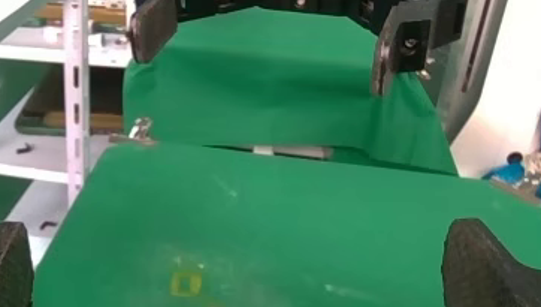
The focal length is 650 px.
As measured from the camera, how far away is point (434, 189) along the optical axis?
0.916 meters

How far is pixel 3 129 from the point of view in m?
1.780

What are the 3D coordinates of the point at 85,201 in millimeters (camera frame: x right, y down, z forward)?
(-231, 60, 791)

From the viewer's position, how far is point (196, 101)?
4.989 ft

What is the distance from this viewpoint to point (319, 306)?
0.680 metres

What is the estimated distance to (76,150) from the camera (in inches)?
33.78

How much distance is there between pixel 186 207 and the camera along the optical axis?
0.806 m

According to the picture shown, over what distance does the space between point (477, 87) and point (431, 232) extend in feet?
4.160

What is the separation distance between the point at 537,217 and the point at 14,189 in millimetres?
1690

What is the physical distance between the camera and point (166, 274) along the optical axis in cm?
68.9

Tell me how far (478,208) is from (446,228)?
73mm

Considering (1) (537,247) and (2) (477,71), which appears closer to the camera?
(1) (537,247)

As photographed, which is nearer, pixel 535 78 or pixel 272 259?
pixel 272 259

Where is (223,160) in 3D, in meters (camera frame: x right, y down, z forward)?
(-0.068, 0.011, 0.916)

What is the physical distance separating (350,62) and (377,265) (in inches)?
31.67

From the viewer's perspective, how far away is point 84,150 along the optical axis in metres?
0.875

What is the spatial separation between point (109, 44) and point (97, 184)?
28.58 inches

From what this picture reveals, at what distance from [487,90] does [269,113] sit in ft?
2.449

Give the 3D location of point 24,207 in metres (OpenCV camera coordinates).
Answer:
(-0.757, 0.165, 1.920)

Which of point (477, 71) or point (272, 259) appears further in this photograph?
point (477, 71)

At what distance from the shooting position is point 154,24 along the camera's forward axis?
0.293 metres
